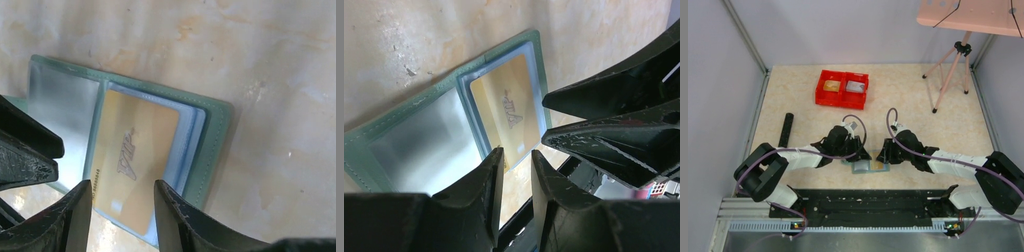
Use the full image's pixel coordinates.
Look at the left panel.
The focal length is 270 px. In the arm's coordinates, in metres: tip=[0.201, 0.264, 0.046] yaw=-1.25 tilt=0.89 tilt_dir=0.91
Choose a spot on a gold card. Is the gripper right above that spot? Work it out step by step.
Gold card: pixel (133, 159)
Going straight down, the gripper lands at: (144, 175)
Gap right in the image ≈ -0.008 m
Gap up in the image ≈ 0.010 m
Image right, in the arm's axes = (cos(yaw), sin(yaw)) = (cos(-1.25), sin(-1.25)) = (0.315, -0.949)
Image up, in the arm's axes = (-sin(yaw), cos(yaw)) = (0.949, 0.315)
Move = gap right × image right + gap up × image up = -0.008 × (0.315, -0.949) + 0.010 × (0.949, 0.315) = (0.007, 0.011) m
Goal = tip + move = (0.201, 0.264) + (0.007, 0.011) = (0.208, 0.275) m
Distance to move = √(0.007² + 0.011²) = 0.013 m
Lined up (within 0.02 m)? 0.013 < 0.02, so yes
